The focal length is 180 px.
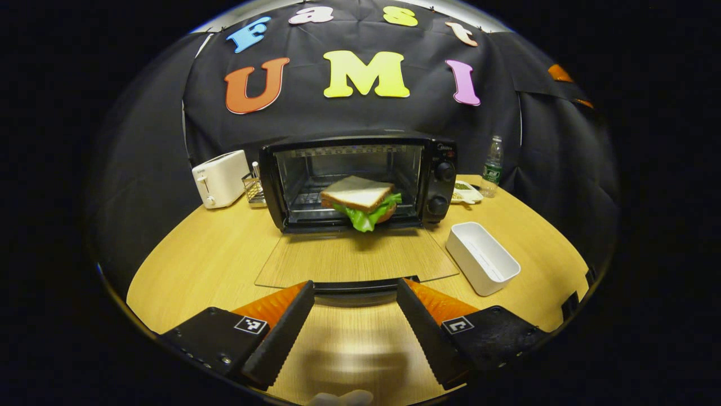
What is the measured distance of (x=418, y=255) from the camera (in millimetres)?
277

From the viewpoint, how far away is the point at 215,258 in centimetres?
25.4

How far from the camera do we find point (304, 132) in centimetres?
57.6

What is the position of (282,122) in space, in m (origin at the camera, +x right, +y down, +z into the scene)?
(-0.277, -0.356, 0.550)

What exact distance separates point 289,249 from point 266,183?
5.33 inches

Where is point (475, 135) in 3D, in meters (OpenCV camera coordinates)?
(0.525, -0.369, 0.619)

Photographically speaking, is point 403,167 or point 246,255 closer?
point 246,255

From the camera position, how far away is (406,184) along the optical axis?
14.25 inches

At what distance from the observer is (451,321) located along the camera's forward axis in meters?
0.066

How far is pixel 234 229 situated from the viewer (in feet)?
1.123

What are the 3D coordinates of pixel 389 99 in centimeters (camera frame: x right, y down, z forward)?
(11.8, -45.7, 55.2)

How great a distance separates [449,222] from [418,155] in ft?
0.596

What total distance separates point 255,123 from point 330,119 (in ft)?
0.966

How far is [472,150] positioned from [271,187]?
807mm

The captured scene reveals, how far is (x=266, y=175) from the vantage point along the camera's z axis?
0.261 meters

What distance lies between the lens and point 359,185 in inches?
13.15

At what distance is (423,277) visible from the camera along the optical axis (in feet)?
0.765

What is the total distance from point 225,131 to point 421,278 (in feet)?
2.763

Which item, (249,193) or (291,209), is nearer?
(291,209)

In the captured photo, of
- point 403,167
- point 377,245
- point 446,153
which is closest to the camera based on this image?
point 446,153

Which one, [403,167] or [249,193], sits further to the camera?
[249,193]

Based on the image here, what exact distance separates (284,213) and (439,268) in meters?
0.286

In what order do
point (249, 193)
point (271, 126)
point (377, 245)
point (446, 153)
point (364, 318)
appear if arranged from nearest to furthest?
point (364, 318) < point (446, 153) < point (377, 245) < point (249, 193) < point (271, 126)
